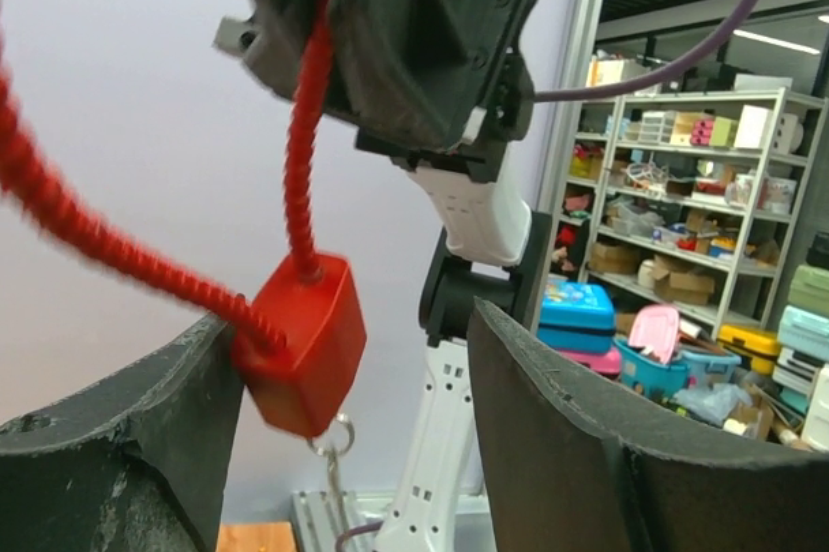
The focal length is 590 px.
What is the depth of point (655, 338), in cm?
367.2
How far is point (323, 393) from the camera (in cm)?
13.1
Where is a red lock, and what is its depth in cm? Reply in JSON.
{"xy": [300, 375], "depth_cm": 12.1}
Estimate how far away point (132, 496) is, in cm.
7.2
